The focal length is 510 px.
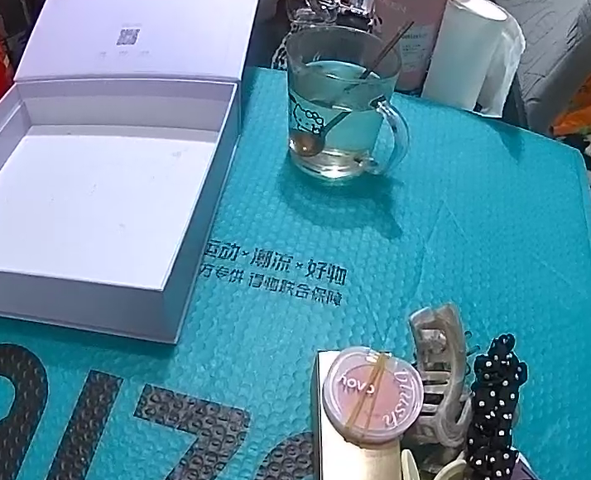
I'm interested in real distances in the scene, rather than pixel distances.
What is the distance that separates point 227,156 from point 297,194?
0.214ft

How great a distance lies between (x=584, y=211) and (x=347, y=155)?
0.24m

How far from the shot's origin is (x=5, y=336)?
312mm

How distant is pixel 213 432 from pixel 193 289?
0.10 meters

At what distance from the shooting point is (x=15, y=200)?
393mm

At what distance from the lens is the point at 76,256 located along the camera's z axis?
0.36 metres

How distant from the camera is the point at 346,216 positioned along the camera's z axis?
15.87 inches

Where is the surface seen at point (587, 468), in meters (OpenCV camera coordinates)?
(0.203, 0.141, 0.278)

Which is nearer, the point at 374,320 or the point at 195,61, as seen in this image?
the point at 374,320

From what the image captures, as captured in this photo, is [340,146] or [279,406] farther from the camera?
[340,146]

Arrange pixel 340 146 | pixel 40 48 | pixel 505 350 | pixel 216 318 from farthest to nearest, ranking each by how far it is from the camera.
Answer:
pixel 40 48
pixel 340 146
pixel 216 318
pixel 505 350

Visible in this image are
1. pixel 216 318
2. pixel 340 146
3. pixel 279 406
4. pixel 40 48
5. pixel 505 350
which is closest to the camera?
pixel 505 350

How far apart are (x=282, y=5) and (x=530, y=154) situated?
0.38m

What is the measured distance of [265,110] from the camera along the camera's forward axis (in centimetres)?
48.3

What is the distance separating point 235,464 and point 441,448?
0.401ft

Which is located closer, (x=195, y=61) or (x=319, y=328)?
(x=319, y=328)

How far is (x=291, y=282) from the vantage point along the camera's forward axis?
14.03 inches

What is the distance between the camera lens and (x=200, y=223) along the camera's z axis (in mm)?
349

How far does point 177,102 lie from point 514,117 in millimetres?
382

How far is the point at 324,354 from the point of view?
0.914 feet

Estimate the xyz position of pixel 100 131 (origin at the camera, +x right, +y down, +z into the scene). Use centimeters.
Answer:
(-18.1, -11.0, 45.3)

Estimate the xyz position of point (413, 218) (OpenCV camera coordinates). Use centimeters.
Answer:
(9.6, -1.9, 40.7)

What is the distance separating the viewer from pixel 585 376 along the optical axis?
324 mm
